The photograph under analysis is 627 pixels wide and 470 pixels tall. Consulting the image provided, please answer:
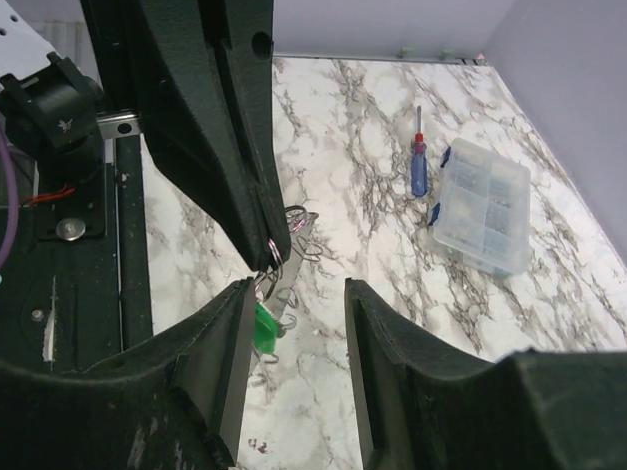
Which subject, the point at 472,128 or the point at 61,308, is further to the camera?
the point at 472,128

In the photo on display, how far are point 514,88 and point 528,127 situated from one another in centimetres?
10.7

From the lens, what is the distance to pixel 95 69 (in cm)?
57.1

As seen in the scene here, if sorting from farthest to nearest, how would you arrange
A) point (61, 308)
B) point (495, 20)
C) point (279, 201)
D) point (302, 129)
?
point (495, 20)
point (302, 129)
point (61, 308)
point (279, 201)

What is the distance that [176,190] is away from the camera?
50.7 cm

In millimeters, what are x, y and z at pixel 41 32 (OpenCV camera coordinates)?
(-409, -304, 585)

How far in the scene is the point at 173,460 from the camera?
0.069 meters

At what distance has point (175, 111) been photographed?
0.534ft

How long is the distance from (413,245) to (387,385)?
0.504m

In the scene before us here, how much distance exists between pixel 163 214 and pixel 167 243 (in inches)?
1.63

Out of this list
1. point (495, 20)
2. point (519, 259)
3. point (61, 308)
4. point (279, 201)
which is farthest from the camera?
point (495, 20)

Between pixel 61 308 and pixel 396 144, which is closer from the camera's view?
pixel 61 308

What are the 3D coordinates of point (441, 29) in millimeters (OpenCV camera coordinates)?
(260, -417, 791)

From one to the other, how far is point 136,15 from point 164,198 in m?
0.398

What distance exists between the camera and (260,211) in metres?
0.151

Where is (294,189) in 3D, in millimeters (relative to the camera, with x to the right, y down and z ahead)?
(-27, -64, 551)

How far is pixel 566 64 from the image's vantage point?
27.39 inches

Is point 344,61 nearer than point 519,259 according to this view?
No

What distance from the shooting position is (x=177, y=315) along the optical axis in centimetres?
43.1

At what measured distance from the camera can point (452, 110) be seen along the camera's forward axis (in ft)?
2.371

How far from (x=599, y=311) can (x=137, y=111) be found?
65.7cm

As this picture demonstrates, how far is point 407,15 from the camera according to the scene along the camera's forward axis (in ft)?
2.439
